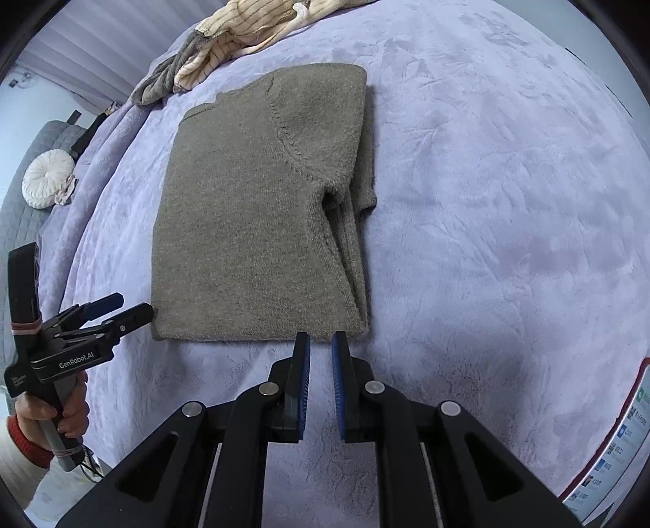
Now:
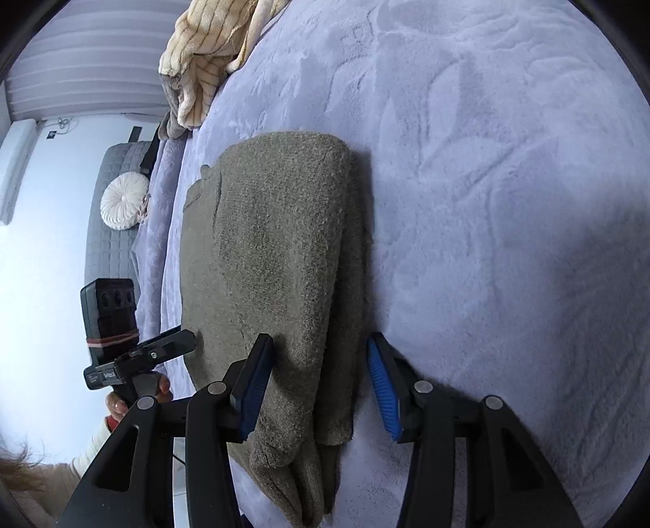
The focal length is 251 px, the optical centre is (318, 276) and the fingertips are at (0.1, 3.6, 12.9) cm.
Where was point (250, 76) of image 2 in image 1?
[281, 52]
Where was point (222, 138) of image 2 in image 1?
[242, 82]
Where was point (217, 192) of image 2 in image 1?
[270, 85]
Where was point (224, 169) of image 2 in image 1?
[279, 76]
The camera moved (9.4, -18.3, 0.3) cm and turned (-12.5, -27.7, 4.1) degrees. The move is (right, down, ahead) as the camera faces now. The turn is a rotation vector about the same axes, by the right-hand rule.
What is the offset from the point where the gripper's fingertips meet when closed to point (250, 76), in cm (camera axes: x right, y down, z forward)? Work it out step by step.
Match in image 1: (281, 52)
Lens distortion: too large to triangulate
Depth ≈ 18.1 cm
Right of the camera ≈ -6.6 cm
Down from the camera ≈ -19.7 cm
From the fingertips = (right, down, depth) - fingertips = (-6.6, -19.7, 18.1) - (0.1, 3.6, 12.9) = (-6.7, -23.3, 5.2) cm
Between the fingers? no
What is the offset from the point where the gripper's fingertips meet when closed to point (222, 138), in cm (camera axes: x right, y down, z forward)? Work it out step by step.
Match in image 1: (242, 82)
Lens distortion: too large to triangulate
Depth ≈ 22.4 cm
Right of the camera ≈ -10.3 cm
Down from the camera ≈ -14.7 cm
From the fingertips = (right, down, depth) - fingertips = (-10.3, -14.7, 22.4) - (0.1, 3.6, 12.9) = (-10.4, -18.3, 9.5) cm
Between the fingers? no
